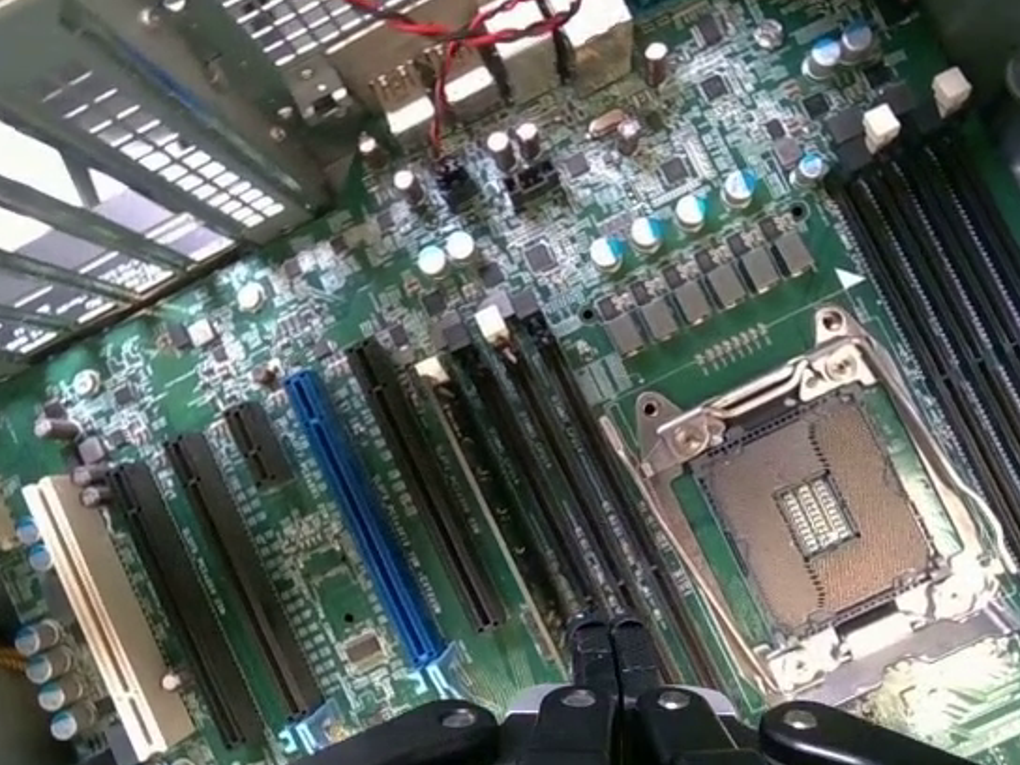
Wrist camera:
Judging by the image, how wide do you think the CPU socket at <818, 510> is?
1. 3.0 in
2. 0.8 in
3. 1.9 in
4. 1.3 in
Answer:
1. 3.0 in
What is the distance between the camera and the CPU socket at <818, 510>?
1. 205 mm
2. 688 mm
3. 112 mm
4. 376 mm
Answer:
1. 205 mm
